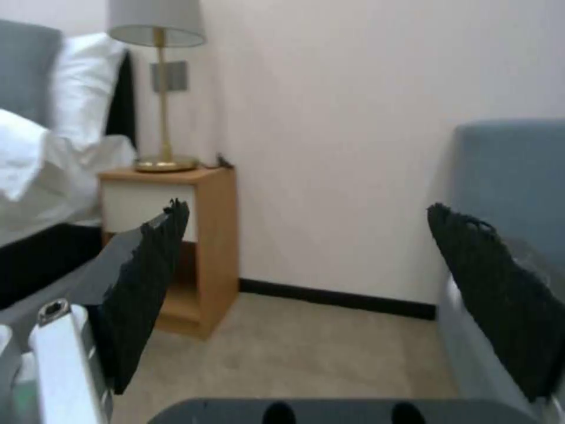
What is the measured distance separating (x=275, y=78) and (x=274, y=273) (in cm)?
61.8

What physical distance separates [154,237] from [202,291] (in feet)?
3.11

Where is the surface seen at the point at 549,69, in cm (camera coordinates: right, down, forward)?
(85.6, -34.5, 91.5)

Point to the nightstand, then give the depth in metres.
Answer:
(195, 237), 0.954 metres

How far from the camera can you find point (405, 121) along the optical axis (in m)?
1.05

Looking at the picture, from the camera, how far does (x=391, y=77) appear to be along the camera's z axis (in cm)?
103.8

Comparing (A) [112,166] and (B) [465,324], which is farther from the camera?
(A) [112,166]

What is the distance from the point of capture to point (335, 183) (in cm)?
114.7

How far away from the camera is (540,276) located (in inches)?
2.97

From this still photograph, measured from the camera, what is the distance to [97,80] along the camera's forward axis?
114.1 cm

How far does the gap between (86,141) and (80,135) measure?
0.03m

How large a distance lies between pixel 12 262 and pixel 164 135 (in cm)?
52.6

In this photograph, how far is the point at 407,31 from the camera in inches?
39.49

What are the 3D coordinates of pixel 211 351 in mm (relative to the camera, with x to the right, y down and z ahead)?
(-244, 353, 966)

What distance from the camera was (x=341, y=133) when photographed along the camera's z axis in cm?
111.3

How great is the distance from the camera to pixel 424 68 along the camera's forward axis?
1007 mm

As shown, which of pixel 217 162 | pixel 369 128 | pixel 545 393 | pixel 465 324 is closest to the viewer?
pixel 545 393

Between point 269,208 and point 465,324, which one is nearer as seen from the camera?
point 465,324
